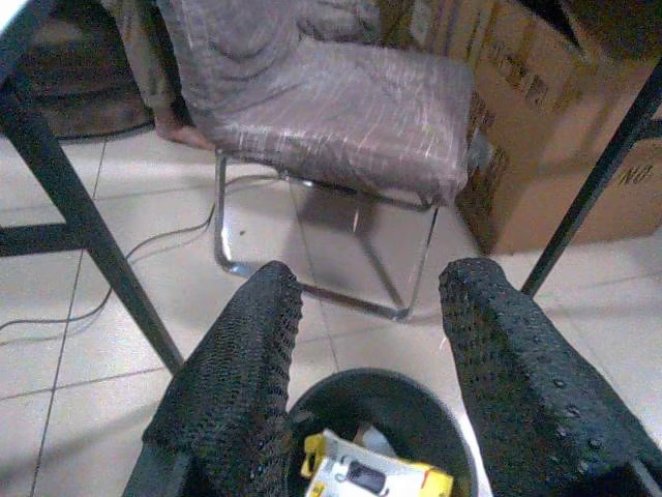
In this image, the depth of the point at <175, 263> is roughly 1012 mm.
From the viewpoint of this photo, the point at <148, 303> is 576 mm away.
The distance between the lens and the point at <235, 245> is 1056 mm.
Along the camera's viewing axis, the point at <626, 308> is 981 mm out.
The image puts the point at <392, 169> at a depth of 648 mm.
